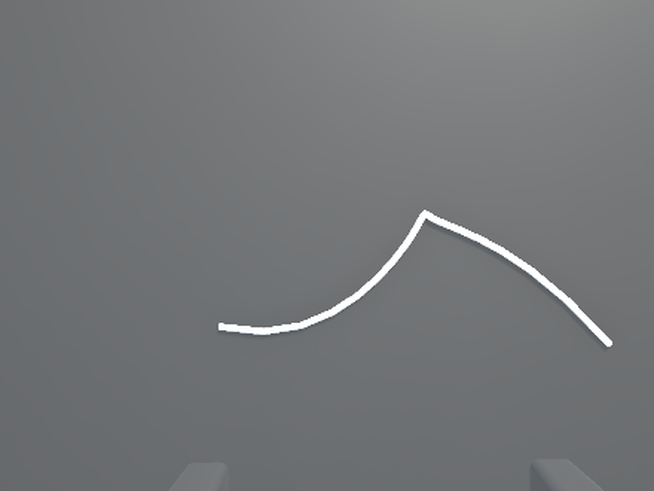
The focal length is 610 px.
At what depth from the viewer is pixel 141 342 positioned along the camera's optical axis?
43.6 centimetres

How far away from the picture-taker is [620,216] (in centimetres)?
41.7

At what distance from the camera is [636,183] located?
0.415 m

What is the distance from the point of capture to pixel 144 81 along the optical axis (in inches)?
16.74

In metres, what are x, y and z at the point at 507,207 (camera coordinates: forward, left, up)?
(0.420, -0.124, 0.026)

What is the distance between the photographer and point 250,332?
428 millimetres

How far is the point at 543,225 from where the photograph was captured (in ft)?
1.375

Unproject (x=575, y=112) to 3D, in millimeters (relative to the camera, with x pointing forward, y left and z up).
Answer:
(414, -168, 90)

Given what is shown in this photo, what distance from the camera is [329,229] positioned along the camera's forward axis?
0.426m

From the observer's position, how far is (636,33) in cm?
40.9

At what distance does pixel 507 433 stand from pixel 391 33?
0.289 meters

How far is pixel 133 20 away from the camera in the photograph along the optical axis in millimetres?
423

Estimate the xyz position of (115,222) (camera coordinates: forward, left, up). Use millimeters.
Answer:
(432, 148, 16)
